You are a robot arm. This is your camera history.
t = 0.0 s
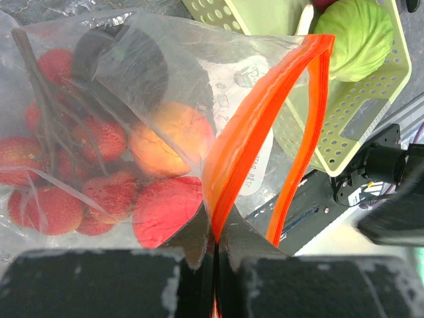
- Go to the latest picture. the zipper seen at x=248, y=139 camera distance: 10 cm
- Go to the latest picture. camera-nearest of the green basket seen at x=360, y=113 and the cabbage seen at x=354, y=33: The cabbage
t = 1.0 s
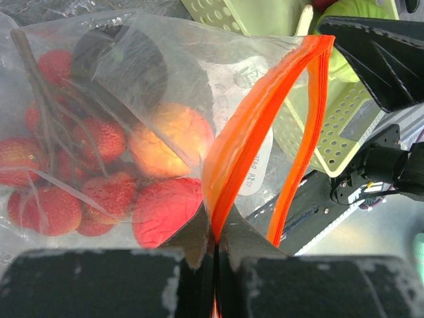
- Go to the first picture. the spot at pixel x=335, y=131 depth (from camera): 39 cm
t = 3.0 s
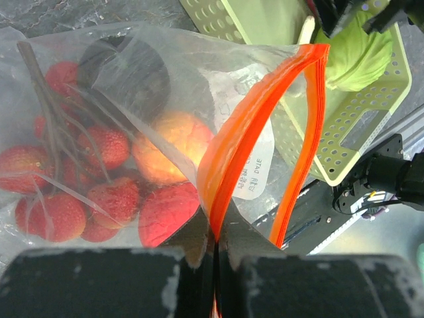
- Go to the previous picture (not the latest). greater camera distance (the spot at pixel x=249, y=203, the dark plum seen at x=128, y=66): The spot at pixel x=249, y=203
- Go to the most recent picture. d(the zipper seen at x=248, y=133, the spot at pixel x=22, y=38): 24 cm
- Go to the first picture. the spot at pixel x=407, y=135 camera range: 58 cm
